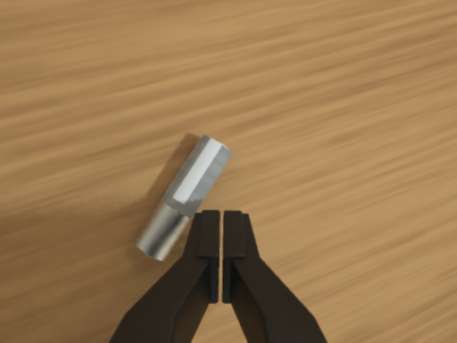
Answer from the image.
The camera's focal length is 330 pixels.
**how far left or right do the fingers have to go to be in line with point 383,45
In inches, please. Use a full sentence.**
The arm's lateral step to align the jaws with point 383,45 is 3 inches right.

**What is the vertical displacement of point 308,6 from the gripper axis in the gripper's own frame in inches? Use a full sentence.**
To line the gripper up with point 308,6 in its own frame, it must move 3 inches up.

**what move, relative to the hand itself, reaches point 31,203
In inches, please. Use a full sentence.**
To bring the fingertips to point 31,203, the gripper must move 3 inches left, 0 inches up and 0 inches forward.

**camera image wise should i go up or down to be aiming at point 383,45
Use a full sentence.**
For the jaws to point directly at point 383,45, the camera frame direction is up.

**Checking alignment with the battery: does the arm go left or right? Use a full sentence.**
Horizontally, the battery is offset from the gripper to the left.

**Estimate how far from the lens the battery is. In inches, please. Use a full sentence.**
In camera coordinates, the battery has a depth of 5 inches.

